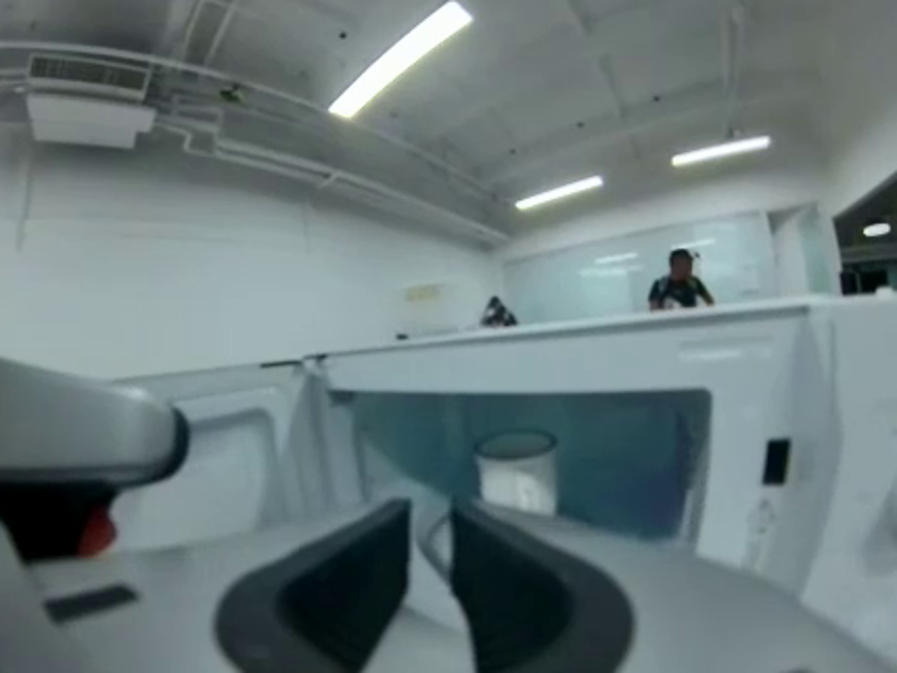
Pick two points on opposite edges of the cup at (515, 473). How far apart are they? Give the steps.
Physical size ≈ 5.7 cm
Endpoints: (479, 473), (555, 473)
Size in pixels = 555 − 479 = 76 px
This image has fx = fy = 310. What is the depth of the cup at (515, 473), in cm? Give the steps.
Distance = focal length × physical size ÷ size in pixels = 310 × 5.7 ÷ 76 = 23.2 cm
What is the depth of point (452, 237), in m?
4.684
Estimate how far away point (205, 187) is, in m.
2.360
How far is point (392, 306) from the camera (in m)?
3.745
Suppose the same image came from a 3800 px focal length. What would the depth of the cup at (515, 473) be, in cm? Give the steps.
Distance = focal length × physical size ÷ size in pixels = 3800 × 5.7 ÷ 76 = 285.0 cm
